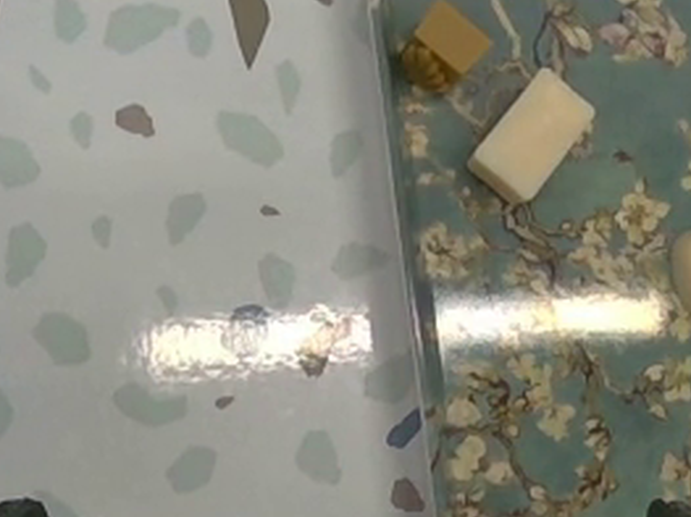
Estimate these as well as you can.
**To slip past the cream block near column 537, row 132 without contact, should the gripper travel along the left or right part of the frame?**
left

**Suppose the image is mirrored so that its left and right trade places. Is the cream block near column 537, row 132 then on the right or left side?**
left

